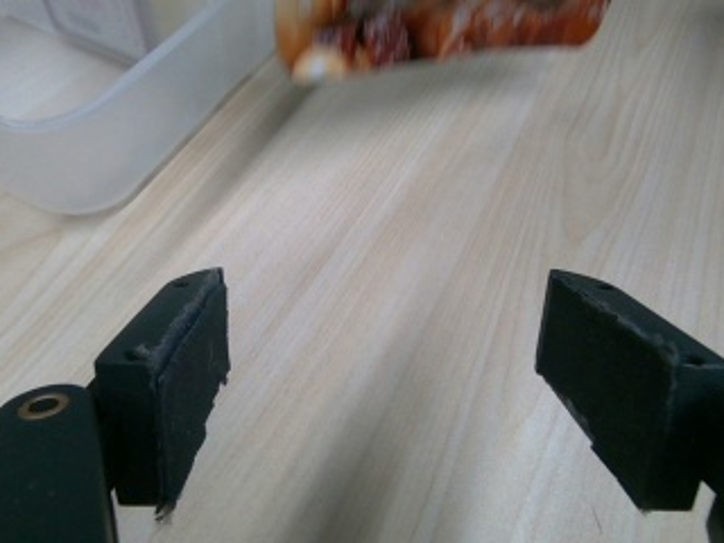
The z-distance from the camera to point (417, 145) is 21.6 cm.
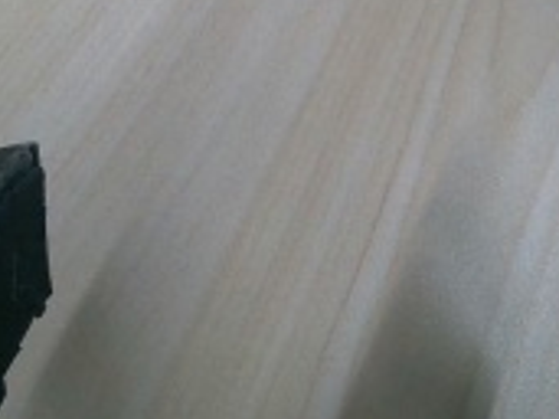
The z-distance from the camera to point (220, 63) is 13.8 cm.
